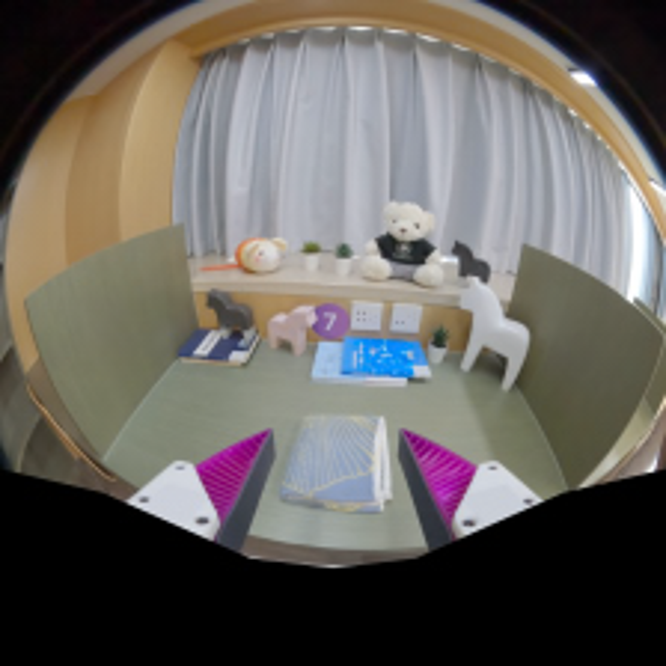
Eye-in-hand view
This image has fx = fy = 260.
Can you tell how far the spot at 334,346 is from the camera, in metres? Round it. 0.78 m
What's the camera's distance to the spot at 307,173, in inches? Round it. 40 in
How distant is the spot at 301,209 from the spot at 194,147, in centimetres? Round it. 65 cm
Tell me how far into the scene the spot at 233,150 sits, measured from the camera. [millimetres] 831 mm
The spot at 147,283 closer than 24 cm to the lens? No
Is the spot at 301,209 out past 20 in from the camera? Yes
